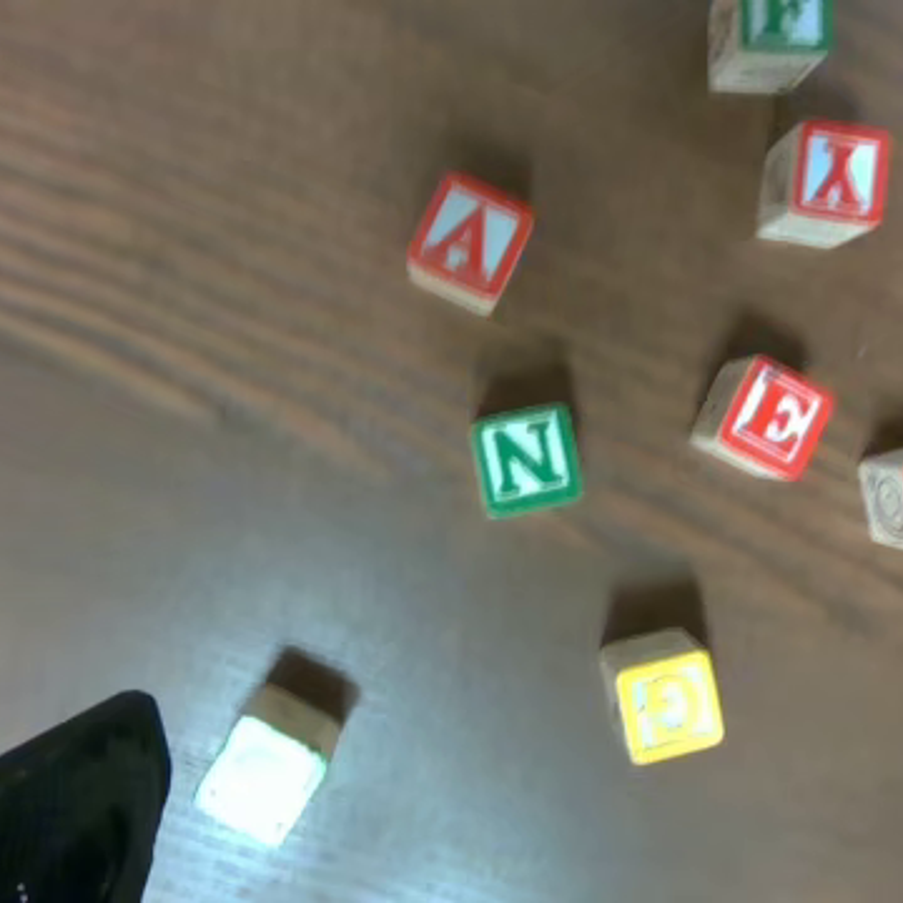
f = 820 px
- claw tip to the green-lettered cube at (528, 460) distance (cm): 15
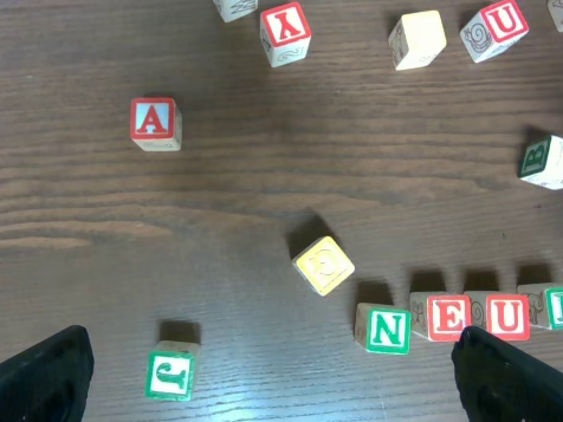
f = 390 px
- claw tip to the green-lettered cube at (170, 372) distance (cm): 18
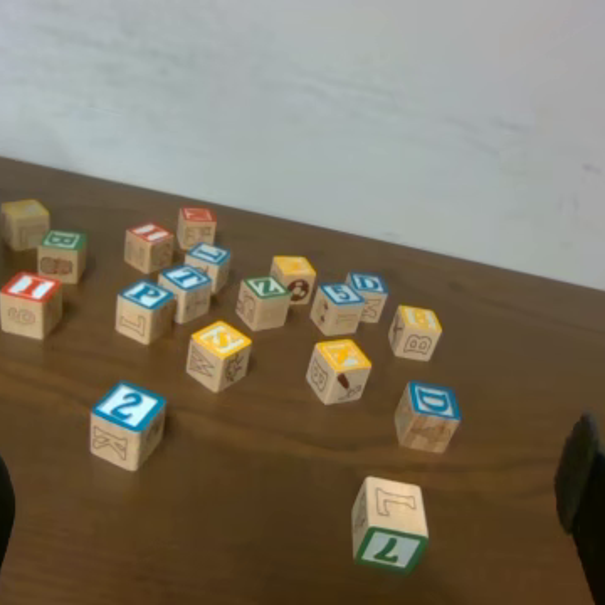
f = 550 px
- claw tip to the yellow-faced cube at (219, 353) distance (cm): 25
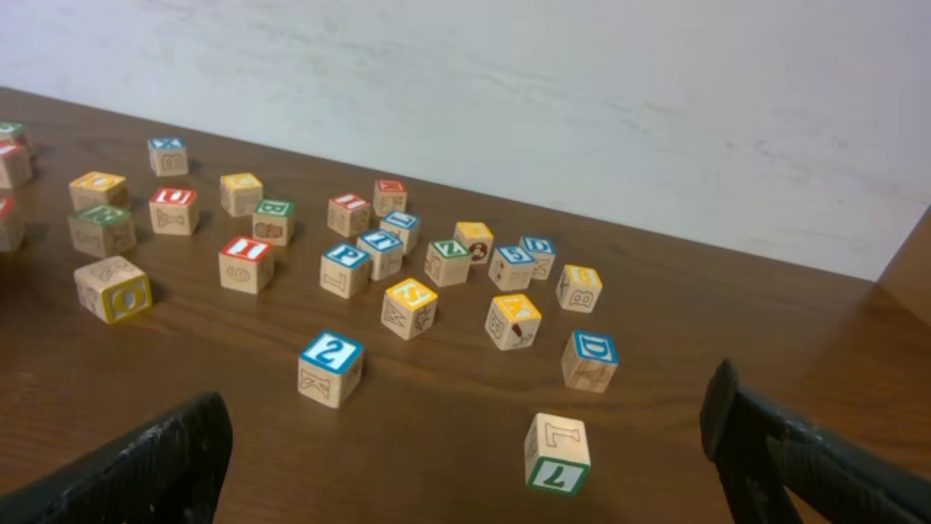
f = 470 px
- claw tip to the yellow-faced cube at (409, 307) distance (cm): 25
